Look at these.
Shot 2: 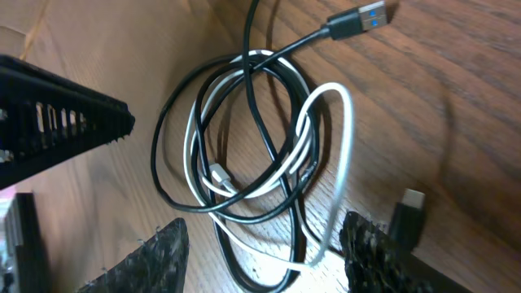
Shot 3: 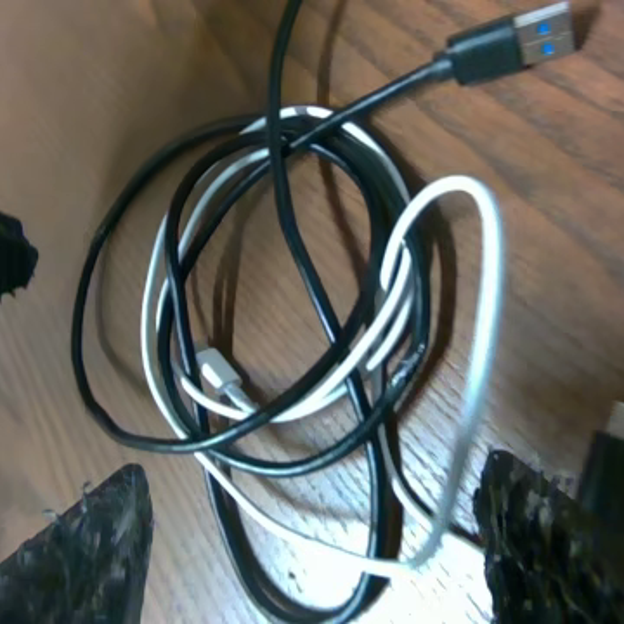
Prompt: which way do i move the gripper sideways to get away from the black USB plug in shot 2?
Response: Left

